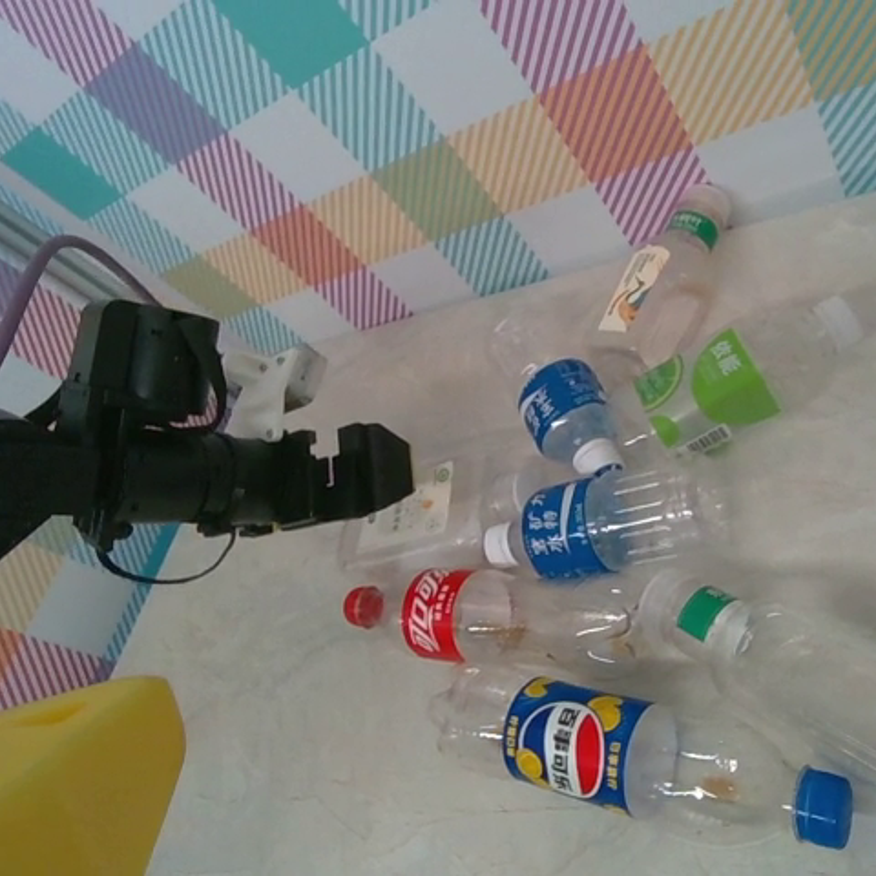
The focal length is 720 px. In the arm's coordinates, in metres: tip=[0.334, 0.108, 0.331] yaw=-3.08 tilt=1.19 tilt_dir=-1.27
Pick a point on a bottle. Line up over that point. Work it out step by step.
Bottle: pixel (718, 783)
Going straight down, the gripper lands: right of the picture
Error right in the picture ≈ -0.078 m
Error up in the picture ≈ 0.058 m
Picture right, in the arm's axes = (cos(yaw), sin(yaw)) = (cos(-3.08), sin(-3.08)) = (-0.998, -0.062)
Picture up, in the arm's axes = (-sin(yaw), cos(yaw)) = (0.062, -0.998)
Move = error right · picture right + error up · picture up = -0.078 · (-0.998, -0.062) + 0.058 · (0.062, -0.998) = (0.081, -0.053) m
New position = tip + move = (0.334, 0.108) + (0.081, -0.053) = (0.415, 0.055) m
Distance to move = √(0.081² + (-0.053)²) = 0.097 m
Lined up before the move (within 0.02 m)? 0.097 ≥ 0.02, so no
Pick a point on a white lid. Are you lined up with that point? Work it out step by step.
White lid: pixel (595, 455)
Going straight down, the gripper lands: right of the picture
Error right in the picture ≈ -0.115 m
Error up in the picture ≈ 0.262 m
Picture right, in the arm's axes = (cos(yaw), sin(yaw)) = (cos(-3.08), sin(-3.08)) = (-0.998, -0.062)
Picture up, in the arm's axes = (-sin(yaw), cos(yaw)) = (0.062, -0.998)
Move = error right · picture right + error up · picture up = -0.115 · (-0.998, -0.062) + 0.262 · (0.062, -0.998) = (0.131, -0.254) m
New position = tip + move = (0.334, 0.108) + (0.131, -0.254) = (0.465, -0.146) m
Distance to move = √(0.131² + (-0.254)²) = 0.286 m
Lined up (within 0.02 m)? 0.286 ≥ 0.02, so no
